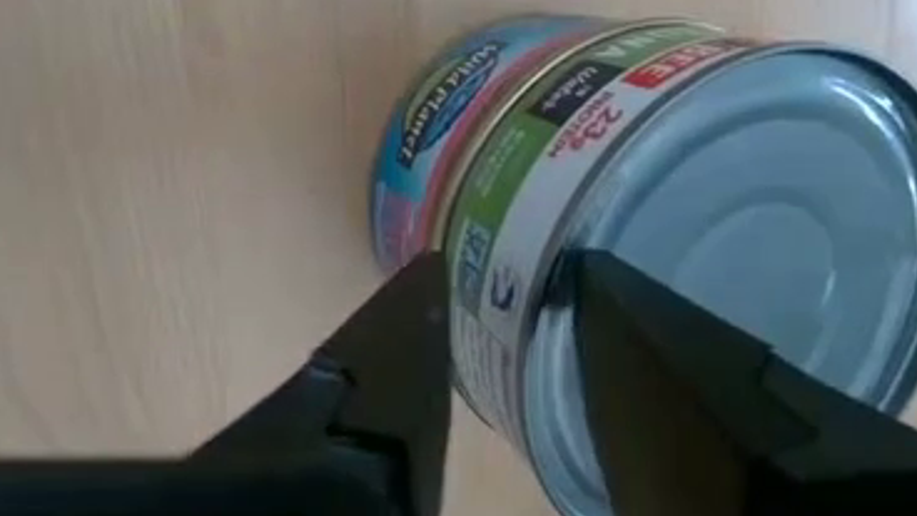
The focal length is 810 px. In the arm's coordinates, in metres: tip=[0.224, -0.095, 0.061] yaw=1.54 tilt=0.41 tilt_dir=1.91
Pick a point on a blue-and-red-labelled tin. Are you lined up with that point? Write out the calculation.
Blue-and-red-labelled tin: pixel (472, 78)
Where the gripper would land: (473, 267)
Offset right in the picture ≈ 0.015 m
Offset up in the picture ≈ 0.022 m
Picture right, in the arm's axes = (cos(yaw), sin(yaw)) = (cos(1.54), sin(1.54)) = (0.031, 1.000)
Picture up, in the arm's axes = (-sin(yaw), cos(yaw)) = (-1.000, 0.031)
Move = offset right × picture right + offset up × picture up = 0.015 × (0.031, 1.000) + 0.022 × (-1.000, 0.031) = (-0.022, 0.016) m
New position = tip + move = (0.224, -0.095) + (-0.022, 0.016) = (0.202, -0.079) m
Length of the move = √((-0.022)² + 0.016²) = 0.027 m
Lined up (within 0.02 m)? 0.027 ≥ 0.02, so no
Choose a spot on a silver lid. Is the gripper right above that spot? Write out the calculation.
Silver lid: pixel (771, 195)
Where the gripper would land: (473, 267)
Offset right in the picture ≈ 0.045 m
Offset up in the picture ≈ 0.008 m
Picture right, in the arm's axes = (cos(yaw), sin(yaw)) = (cos(1.54), sin(1.54)) = (0.031, 1.000)
Picture up, in the arm's axes = (-sin(yaw), cos(yaw)) = (-1.000, 0.031)
Move = offset right × picture right + offset up × picture up = 0.045 × (0.031, 1.000) + 0.008 × (-1.000, 0.031) = (-0.007, 0.045) m
New position = tip + move = (0.224, -0.095) + (-0.007, 0.045) = (0.217, -0.050) m
Length of the move = √((-0.007)² + 0.045²) = 0.046 m
Lined up (within 0.02 m)? 0.046 ≥ 0.02, so no
